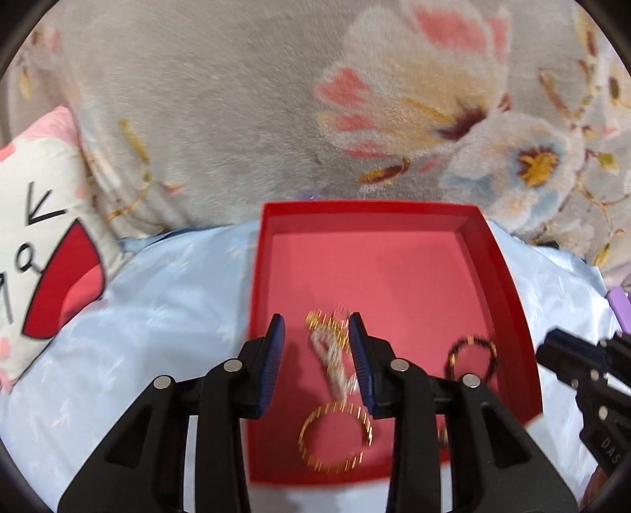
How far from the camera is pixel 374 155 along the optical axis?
22.3 cm

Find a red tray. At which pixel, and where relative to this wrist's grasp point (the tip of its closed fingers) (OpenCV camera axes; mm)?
[366, 207], offset (52, -84, 109)

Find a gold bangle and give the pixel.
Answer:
[306,433]

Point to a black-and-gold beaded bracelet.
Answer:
(471, 340)

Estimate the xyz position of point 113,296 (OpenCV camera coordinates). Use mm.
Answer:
(-249, 50, 218)

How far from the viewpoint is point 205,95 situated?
17.6 cm

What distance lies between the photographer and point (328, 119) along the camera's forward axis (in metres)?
0.198

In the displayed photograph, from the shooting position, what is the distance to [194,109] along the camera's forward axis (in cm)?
18.6

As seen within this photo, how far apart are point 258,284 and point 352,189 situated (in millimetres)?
151

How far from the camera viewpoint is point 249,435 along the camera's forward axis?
12.1 cm

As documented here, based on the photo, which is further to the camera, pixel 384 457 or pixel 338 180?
pixel 338 180

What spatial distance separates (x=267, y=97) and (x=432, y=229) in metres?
0.231

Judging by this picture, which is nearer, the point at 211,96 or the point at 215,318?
the point at 211,96

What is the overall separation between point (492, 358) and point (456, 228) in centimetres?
16.2

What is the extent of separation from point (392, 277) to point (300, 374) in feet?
0.427

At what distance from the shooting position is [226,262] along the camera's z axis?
0.266 meters

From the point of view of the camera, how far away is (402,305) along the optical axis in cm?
22.0

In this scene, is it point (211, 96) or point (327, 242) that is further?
point (327, 242)

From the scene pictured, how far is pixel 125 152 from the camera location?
0.219 m

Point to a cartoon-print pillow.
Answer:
(43, 221)

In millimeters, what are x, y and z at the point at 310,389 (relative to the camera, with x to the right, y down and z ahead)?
(-4, 109, 177)
